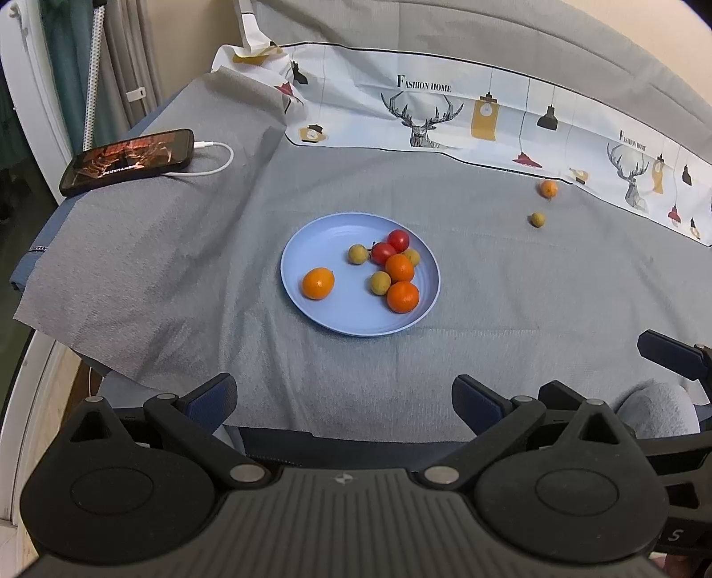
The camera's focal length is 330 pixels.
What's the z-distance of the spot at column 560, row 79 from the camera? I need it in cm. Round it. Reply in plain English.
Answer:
That's 51 centimetres.
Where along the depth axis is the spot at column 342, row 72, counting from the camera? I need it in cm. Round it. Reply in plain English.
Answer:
Maybe 57 centimetres.
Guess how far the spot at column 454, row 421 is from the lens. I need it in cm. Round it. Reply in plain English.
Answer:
That's 31 centimetres.
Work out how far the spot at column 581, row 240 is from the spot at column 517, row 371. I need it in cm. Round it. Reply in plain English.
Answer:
Roughly 33 centimetres.
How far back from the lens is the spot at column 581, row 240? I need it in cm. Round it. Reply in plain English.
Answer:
The depth is 49 centimetres.
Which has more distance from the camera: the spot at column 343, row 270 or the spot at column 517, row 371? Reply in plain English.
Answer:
Farther: the spot at column 343, row 270
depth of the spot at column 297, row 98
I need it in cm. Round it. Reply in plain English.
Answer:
It's roughly 55 centimetres from the lens.
